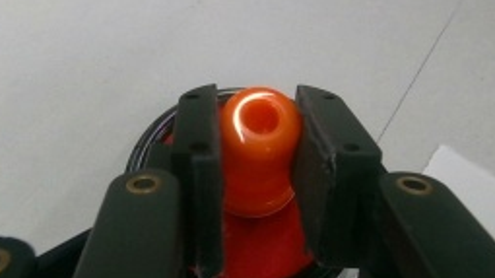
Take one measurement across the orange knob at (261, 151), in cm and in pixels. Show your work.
True size ≈ 3.2 cm
Endpoints: (261, 88), (261, 216)
Size in the image = 216 − 88 = 128 px
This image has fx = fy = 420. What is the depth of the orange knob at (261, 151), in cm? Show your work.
Depth = focal length × true size ÷ size in the image = 420 × 3.2 ÷ 128 = 10.5 cm
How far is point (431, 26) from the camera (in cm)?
16.7
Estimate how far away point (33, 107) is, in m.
0.143
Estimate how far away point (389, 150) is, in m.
0.141
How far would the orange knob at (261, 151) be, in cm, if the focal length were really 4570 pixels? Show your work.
Depth = focal length × true size ÷ size in the image = 4570 × 3.2 ÷ 128 = 114.2 cm
